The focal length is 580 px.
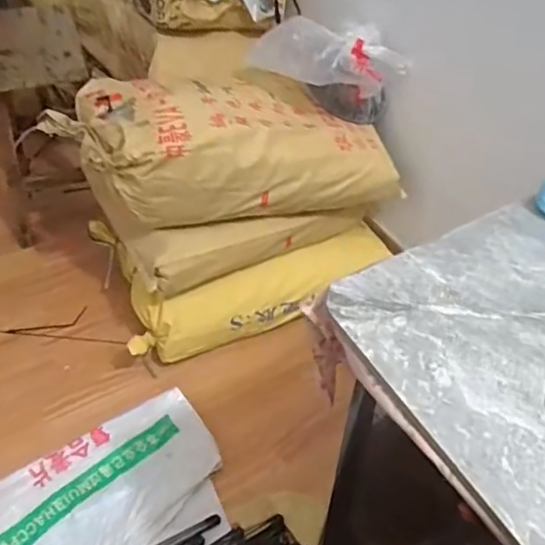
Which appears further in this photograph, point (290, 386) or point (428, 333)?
point (290, 386)

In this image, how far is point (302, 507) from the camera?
1107 millimetres

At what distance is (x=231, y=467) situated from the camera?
3.919 ft

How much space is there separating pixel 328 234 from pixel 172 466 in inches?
27.15

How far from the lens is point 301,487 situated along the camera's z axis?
3.727 feet

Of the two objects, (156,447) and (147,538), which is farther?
(156,447)

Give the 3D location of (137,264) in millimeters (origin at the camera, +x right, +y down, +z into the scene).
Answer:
(-309, -19, 1331)

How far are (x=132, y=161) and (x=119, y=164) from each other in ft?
0.150

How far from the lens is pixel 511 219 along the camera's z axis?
22.97 inches

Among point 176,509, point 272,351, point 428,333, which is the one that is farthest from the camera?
point 272,351

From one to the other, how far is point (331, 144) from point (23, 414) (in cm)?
94.2

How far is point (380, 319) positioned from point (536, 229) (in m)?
0.211

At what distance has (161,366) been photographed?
134.3 cm

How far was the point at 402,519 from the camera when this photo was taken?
1.011 meters

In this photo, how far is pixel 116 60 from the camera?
1941mm

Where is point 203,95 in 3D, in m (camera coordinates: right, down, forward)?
(-0.141, -0.365, 1.183)

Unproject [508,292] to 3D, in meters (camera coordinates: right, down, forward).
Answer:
(0.210, 0.018, 0.509)

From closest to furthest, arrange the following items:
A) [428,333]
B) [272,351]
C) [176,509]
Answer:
[428,333] → [176,509] → [272,351]

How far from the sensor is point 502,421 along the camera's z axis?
1.378 ft

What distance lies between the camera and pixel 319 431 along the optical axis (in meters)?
1.189

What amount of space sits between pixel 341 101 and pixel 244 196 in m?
0.334

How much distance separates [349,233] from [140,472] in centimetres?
78.8

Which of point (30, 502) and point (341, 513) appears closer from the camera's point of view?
point (341, 513)
